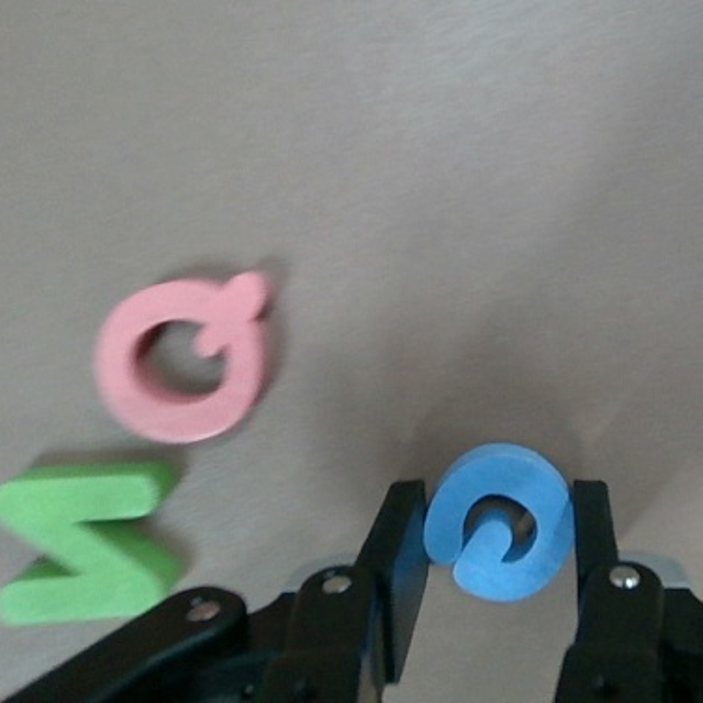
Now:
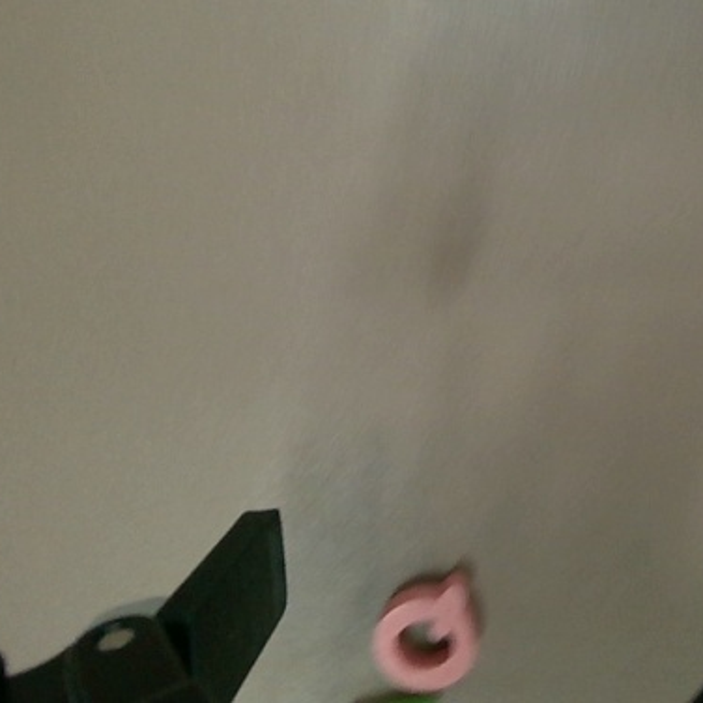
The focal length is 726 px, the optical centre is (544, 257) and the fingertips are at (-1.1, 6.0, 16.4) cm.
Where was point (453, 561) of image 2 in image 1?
[259, 255]
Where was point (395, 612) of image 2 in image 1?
[152, 297]
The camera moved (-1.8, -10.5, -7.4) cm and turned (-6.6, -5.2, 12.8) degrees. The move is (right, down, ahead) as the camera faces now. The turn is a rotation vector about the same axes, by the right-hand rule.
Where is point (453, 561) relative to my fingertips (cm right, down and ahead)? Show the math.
Match in image 1: (259, 255)
Lens distortion: small
With the camera's turn undone = (259, 255) rotated by (6.6, 5.2, -12.8) degrees = (329, 227)
Shift in y = 227 − 561 = -334 px
Pixels from centre = 227 − 257 = -30 px
Depth = (focal length × move down − pixels from centre × move ahead) / shift = (726 × (-10.5) − (-30) × (-7.4)) / (-334) = (-7623 − 222) / (-334) = -7845 / (-334) = 23.5 cm
Right of the camera = (x − centre x) × depth / focal length = (453 − 544) × 23.5 / 726 = -2.9 cm
Down from the camera = (y − centre y) × depth / focal length = (561 − 257) × 23.5 / 726 = 9.8 cm
Offset = (right, down, depth) − fingertips = (-2.9, 9.8, 23.5) − (-1.1, 6.0, 16.4) = (-1.8, 3.8, 7.1) cm
Between the fingers? no
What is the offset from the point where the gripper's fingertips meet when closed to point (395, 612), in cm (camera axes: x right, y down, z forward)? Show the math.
Match in image 1: (152, 297)
Lens distortion: small
With the camera's turn undone = (152, 297) rotated by (6.6, 5.2, -12.8) degrees = (243, 289)
Shift in y = 289 − 612 = -323 px
Pixels from centre = 289 − 257 = 32 px
Depth = (focal length × move down − pixels from centre × move ahead) / shift = (726 × (-10.5) − 32 × (-7.4)) / (-323) = (-7623 − (-236.8)) / (-323) = -7386.2 / (-323) = 22.9 cm
Right of the camera ≈ -4.7 cm
Down from the camera ≈ 11.3 cm
Offset = (right, down, depth) − fingertips = (-4.7, 11.3, 22.9) − (-1.1, 6.0, 16.4) = (-3.6, 5.3, 6.5) cm
Between the fingers? no
